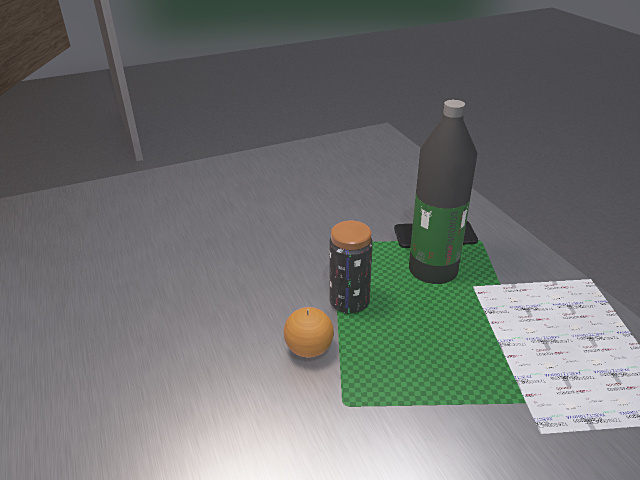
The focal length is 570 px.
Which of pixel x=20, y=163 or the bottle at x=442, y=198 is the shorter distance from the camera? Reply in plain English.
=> The bottle at x=442, y=198, it seems.
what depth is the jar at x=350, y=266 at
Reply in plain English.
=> About 33.9 in from the camera.
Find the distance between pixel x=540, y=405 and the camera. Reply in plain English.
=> Depth: 30.4 in.
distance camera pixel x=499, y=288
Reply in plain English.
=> I'd say 38.2 in.
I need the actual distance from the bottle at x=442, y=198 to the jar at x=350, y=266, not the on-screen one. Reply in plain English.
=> I get 7.1 in.
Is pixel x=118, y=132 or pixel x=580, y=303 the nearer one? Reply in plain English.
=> Pixel x=580, y=303, I think.
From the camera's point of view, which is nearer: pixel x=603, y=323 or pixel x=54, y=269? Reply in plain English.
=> pixel x=603, y=323
